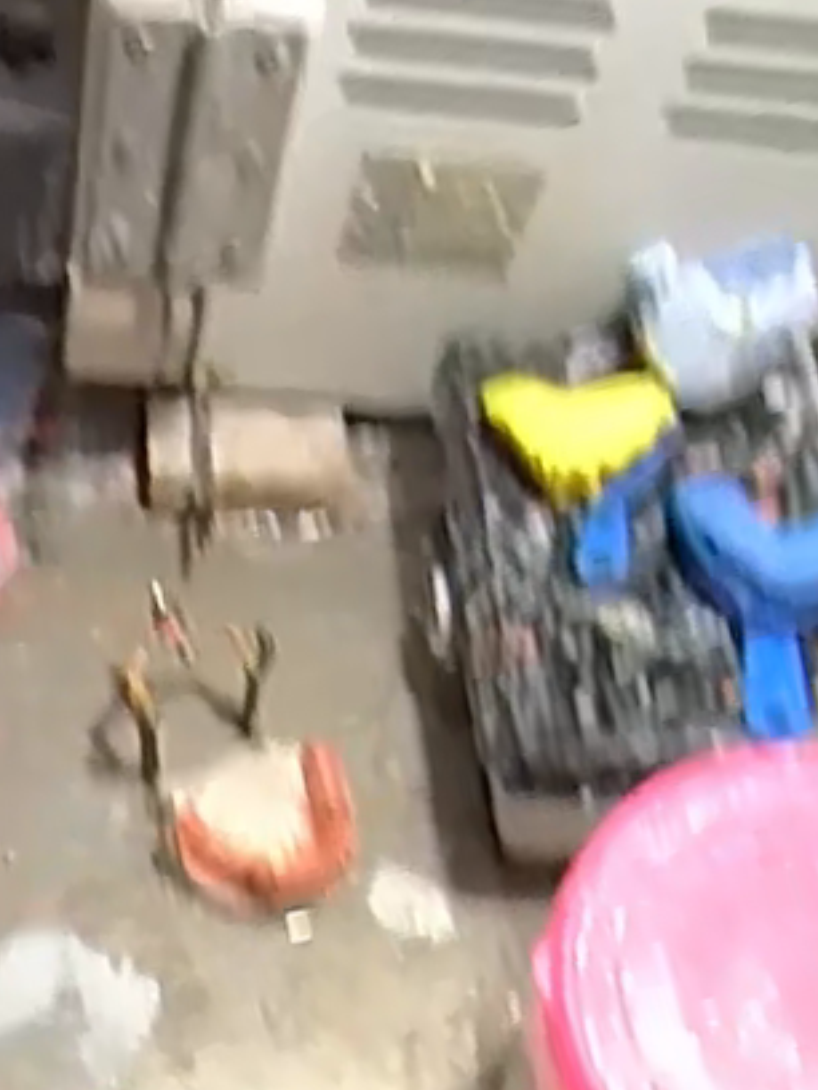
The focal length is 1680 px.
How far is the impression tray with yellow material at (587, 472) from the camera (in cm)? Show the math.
Opposite edges: (591, 378), (593, 589)
Physical size: about 8.0 cm
Apparent size = sqrt((593 - 591)^2 + (589 - 378)^2) = 211 px
Distance from the camera = focal length * physical size / apparent size = 1680 * 8.0 / 211 = 63.7 cm
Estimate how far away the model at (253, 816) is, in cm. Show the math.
Opposite edges: (165, 826), (356, 826)
Physical size: about 7.3 cm
Apparent size = 356 - 165 = 191 px
Distance from the camera = focal length * physical size / apparent size = 1680 * 7.3 / 191 = 64.2 cm
